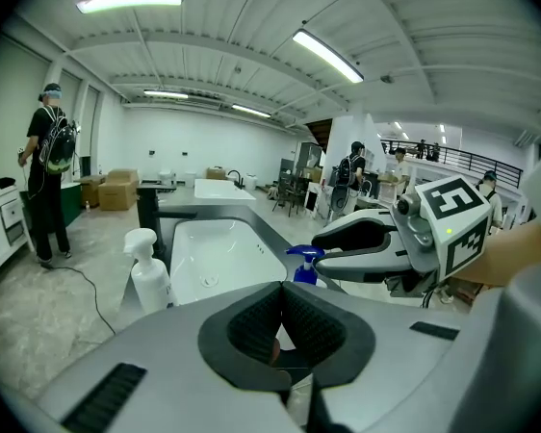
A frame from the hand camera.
- The spray bottle at pixel (304,277) — depth in millimeters? Roughly is fine. Format: JSON
- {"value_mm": 173}
- What's the distance from my viewpoint to point (358,104) in millimeters? Roughly is fine. Format: JSON
- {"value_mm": 2620}
- Compare the depth of point (301,94) and the pump bottle at pixel (149,275). Which is farther? Format: JSON
- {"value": "point (301,94)"}
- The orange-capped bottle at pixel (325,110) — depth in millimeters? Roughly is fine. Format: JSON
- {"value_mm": null}
- Depth estimate for point (230,299), please. Report lengths in millimeters. Roughly is fine. Format: JSON
- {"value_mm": 78}
